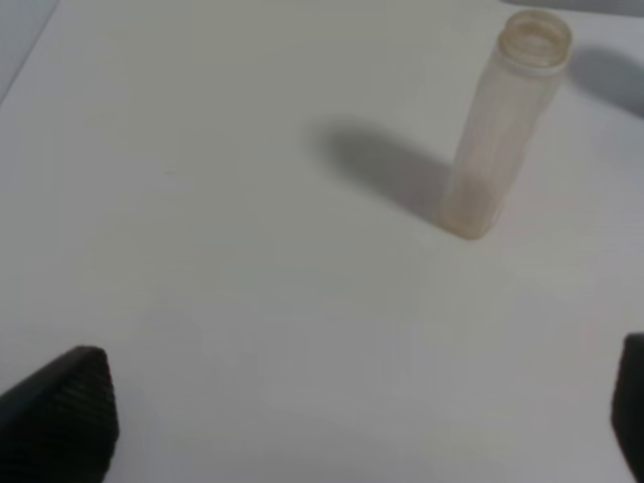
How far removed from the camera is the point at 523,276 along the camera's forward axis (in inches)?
15.94

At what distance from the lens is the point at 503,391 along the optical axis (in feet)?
1.163

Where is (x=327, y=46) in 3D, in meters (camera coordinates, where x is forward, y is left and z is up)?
(0.537, -0.006, 0.167)

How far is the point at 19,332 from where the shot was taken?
363 mm

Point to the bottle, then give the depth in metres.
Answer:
(503,132), 0.347 metres

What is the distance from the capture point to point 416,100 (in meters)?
0.500

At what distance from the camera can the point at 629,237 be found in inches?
16.76

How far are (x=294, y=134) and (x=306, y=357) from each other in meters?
0.188

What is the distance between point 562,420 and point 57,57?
47.0 centimetres

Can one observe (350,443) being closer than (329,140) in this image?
Yes

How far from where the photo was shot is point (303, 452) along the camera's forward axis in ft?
1.072

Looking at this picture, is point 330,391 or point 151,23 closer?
point 330,391

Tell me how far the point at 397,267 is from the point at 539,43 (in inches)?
6.32

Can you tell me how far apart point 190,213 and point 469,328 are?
0.662ft

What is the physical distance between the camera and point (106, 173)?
445mm

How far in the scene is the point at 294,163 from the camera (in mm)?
456

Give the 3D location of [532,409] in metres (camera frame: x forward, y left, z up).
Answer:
(0.349, -0.120, -0.097)
